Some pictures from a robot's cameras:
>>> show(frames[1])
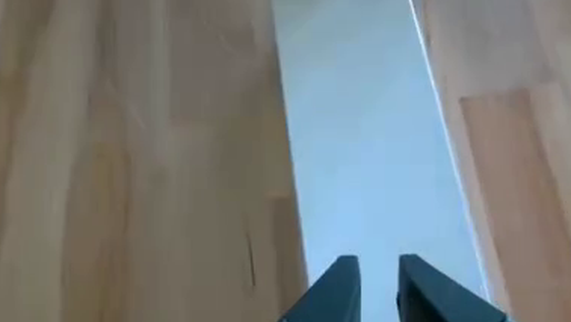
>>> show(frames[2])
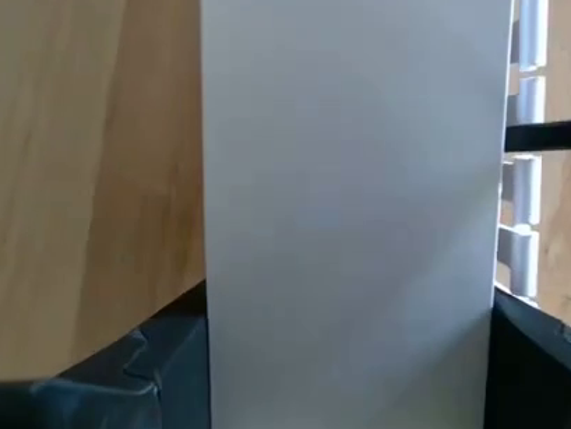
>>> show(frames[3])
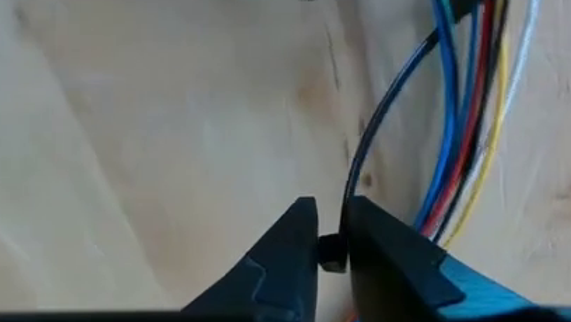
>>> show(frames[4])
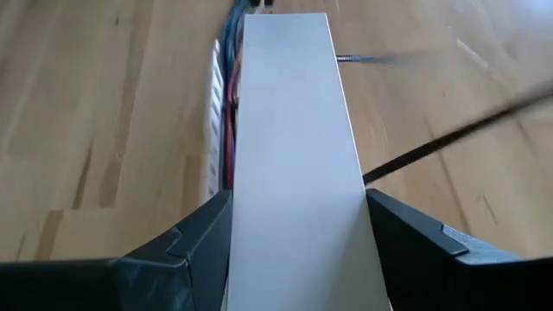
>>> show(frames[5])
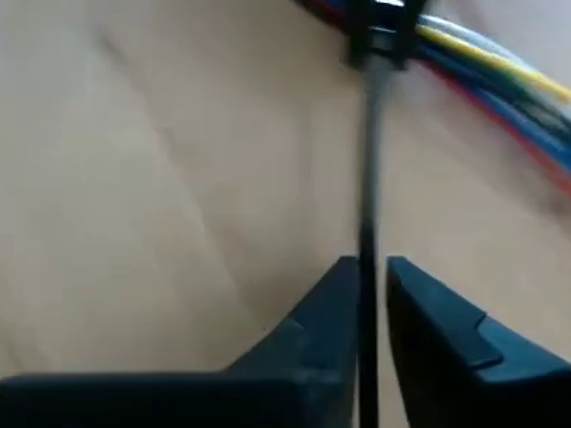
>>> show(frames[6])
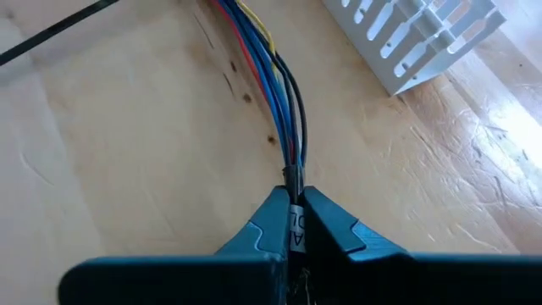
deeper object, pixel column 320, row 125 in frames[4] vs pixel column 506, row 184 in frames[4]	pixel column 506, row 184 in frames[4]
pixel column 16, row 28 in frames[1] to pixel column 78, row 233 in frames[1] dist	124 mm
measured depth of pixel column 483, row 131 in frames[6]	176 mm
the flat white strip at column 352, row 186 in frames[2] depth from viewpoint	75 mm
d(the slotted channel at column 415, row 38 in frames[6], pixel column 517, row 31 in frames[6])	160 mm
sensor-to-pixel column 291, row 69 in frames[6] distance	161 mm
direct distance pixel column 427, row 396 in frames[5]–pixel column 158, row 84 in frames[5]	94 mm
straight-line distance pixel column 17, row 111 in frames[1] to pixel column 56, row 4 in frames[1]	64 mm
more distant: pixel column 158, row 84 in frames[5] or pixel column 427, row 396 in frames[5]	pixel column 158, row 84 in frames[5]
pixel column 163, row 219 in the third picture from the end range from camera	178 mm
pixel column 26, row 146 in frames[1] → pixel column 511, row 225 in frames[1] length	217 mm
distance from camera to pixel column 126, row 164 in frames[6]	123 mm
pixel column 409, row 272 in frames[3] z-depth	69 mm
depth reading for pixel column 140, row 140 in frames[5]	116 mm
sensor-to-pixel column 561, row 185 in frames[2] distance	134 mm
